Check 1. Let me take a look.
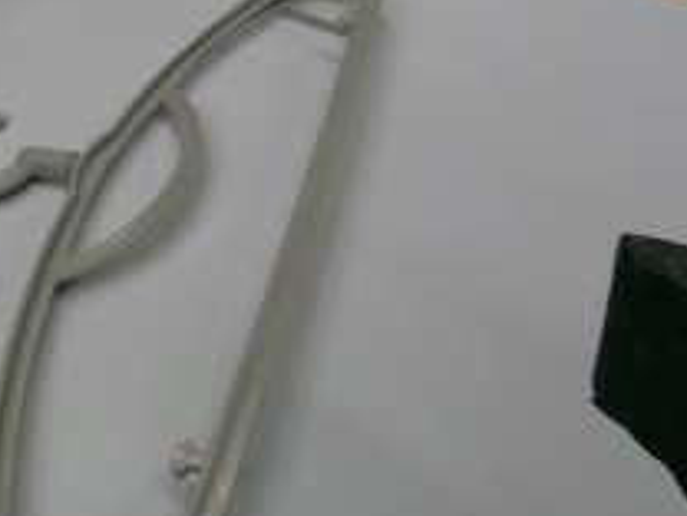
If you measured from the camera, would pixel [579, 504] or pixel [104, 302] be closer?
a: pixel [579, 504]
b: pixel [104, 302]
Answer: a: pixel [579, 504]
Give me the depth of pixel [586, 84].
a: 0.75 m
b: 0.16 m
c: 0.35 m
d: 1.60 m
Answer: c: 0.35 m
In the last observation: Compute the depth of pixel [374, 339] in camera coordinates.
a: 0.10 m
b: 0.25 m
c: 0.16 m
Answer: b: 0.25 m
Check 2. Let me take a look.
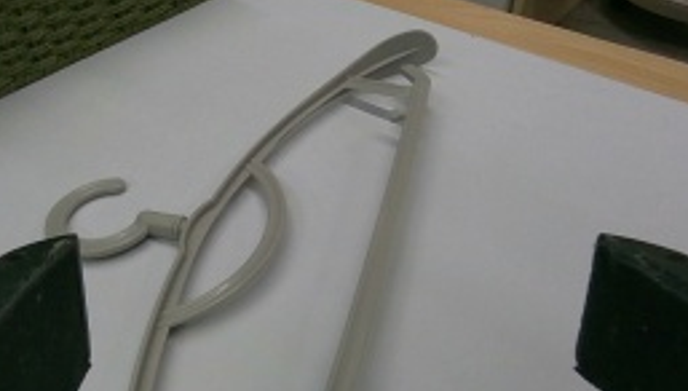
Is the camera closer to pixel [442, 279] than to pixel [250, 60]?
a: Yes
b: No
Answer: a: Yes
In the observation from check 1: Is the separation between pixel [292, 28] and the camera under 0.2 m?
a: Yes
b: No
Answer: b: No
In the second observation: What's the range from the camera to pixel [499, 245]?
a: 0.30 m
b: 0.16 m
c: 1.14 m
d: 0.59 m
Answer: a: 0.30 m
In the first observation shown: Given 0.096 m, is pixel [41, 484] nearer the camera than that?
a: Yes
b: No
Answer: b: No
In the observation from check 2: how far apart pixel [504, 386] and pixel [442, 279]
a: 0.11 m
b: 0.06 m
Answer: b: 0.06 m
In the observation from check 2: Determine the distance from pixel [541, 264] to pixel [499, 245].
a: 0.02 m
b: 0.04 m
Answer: a: 0.02 m
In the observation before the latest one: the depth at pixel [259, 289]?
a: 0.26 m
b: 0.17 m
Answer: a: 0.26 m
